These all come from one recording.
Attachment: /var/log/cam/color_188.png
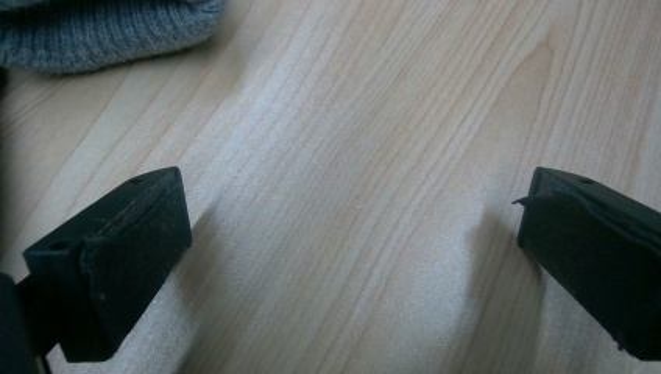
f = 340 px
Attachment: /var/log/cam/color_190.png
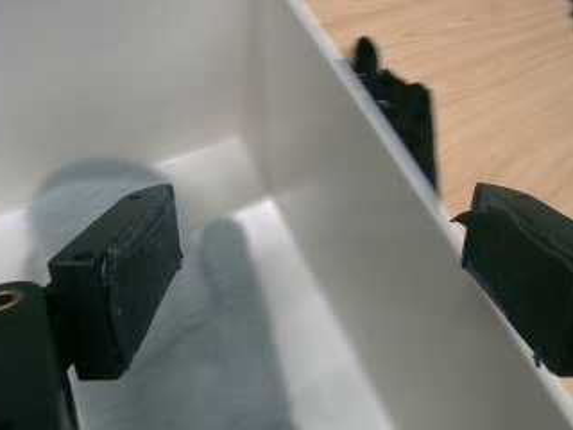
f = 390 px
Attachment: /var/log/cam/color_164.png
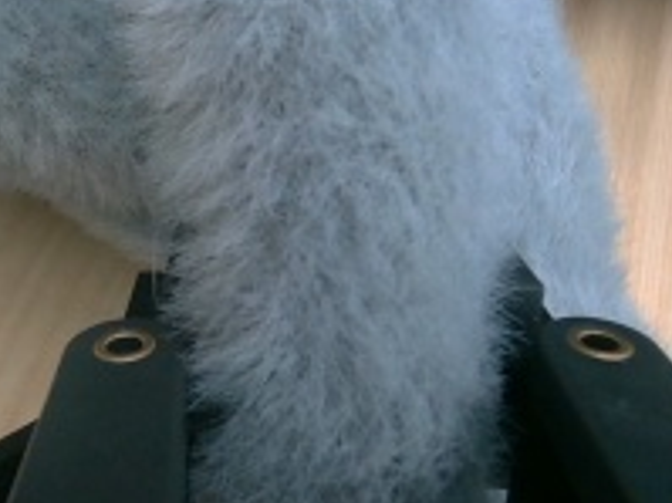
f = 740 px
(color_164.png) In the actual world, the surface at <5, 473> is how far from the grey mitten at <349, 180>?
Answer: ~4.5 cm
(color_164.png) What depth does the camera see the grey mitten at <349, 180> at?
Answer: Approximately 7.7 cm.
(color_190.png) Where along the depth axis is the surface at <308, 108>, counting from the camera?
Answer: Looks like 19.5 cm.
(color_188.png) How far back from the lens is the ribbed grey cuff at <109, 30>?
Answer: Somewhere near 10.7 cm.
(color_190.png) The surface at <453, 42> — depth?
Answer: Somewhere near 38.0 cm.
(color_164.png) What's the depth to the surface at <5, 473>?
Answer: It's roughly 6.8 cm from the lens.
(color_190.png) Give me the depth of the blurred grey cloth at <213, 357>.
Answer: The depth is 22.7 cm.
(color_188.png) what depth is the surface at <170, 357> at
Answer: About 8.6 cm from the camera.
